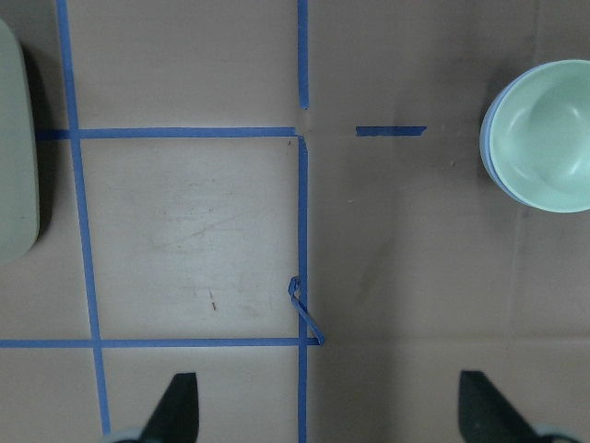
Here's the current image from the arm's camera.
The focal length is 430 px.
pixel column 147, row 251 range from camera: 47 cm
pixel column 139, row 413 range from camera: 51 cm
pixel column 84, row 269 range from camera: 48 cm
